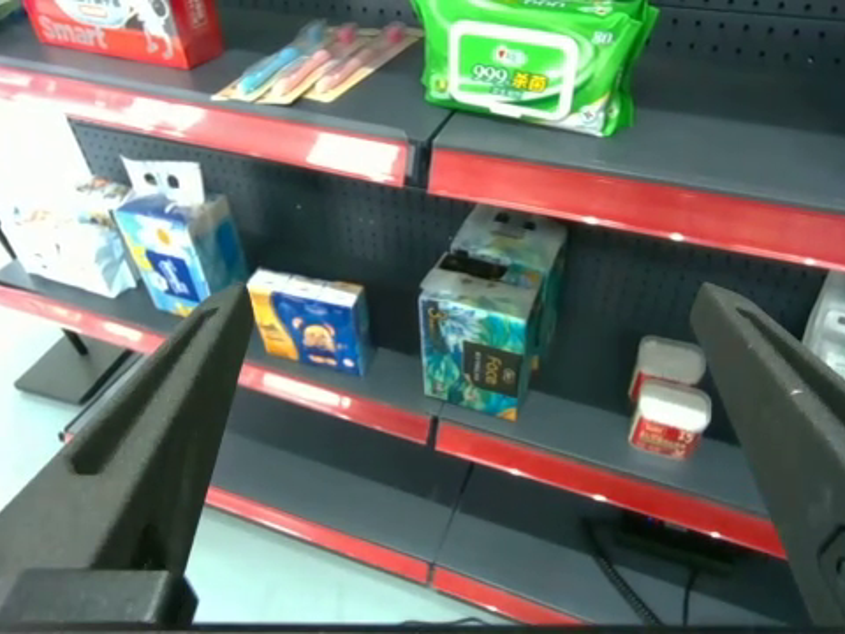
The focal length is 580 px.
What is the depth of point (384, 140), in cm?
51.8
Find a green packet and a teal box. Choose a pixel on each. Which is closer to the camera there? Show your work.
Green packet: pixel (529, 58), depth: about 48.7 cm
Teal box: pixel (180, 236), depth: about 78.2 cm
Comparison: 48.7 < 78.2
Answer: green packet
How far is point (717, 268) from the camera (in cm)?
79.9
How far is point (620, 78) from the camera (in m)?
0.492
